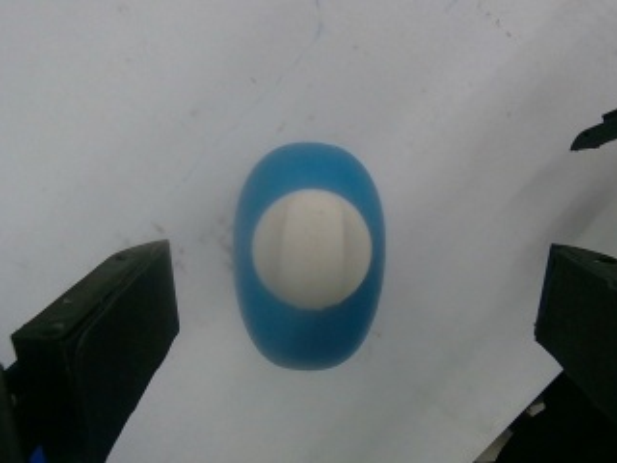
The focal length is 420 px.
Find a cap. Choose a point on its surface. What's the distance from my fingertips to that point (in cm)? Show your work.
Where the fingertips would meet: pixel (348, 259), depth ≈ 11.4 cm
Cap: pixel (315, 244), depth ≈ 10.5 cm
Forward = object depth - fingertip depth = 10.5 - 11.4 = -0.9 cm
Right of the fingertips ≈ -0.9 cm
Down from the fingertips ≈ -0.4 cm
Straight-line distance = sqrt(forward^2 + right^2 + down^2) = sqrt((-0.9)^2 + (-0.9)^2 + (-0.4)^2) = 1.3 cm
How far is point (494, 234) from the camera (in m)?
0.307
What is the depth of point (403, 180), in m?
0.303
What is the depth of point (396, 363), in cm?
30.9
